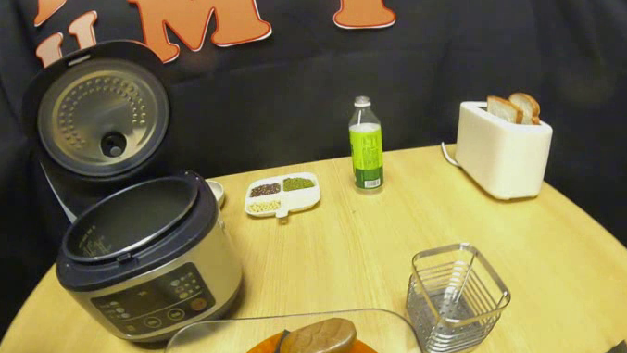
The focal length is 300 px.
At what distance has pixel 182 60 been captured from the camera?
2.183ft

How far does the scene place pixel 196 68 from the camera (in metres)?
0.681

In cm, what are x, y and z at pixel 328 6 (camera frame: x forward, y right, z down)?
(64.0, 4.0, -49.1)

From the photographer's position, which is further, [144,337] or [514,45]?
[514,45]

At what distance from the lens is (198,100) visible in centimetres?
72.0

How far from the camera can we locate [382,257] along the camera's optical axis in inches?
16.37

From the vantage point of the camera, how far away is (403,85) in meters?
0.744

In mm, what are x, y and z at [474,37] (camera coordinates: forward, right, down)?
(670, 456, -463)

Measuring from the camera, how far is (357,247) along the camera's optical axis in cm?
44.6

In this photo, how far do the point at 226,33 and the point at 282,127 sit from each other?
32.4 centimetres

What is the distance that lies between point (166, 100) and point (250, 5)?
424 mm

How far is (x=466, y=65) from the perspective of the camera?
711mm

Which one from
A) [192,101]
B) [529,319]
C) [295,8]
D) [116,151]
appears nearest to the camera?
[529,319]

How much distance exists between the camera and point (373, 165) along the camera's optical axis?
0.578 meters

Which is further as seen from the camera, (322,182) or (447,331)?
(322,182)

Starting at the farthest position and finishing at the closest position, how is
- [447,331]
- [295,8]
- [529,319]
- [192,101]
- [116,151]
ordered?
[192,101] > [295,8] > [116,151] > [529,319] > [447,331]

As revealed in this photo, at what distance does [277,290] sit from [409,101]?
64.7cm

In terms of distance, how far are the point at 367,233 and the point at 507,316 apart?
271mm

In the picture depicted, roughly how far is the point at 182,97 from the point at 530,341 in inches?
35.09

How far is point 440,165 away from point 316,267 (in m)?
0.452

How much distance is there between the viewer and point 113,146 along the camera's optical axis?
397mm

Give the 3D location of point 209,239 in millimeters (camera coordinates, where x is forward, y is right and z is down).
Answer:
(293, -110, 74)

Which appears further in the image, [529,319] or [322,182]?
[322,182]
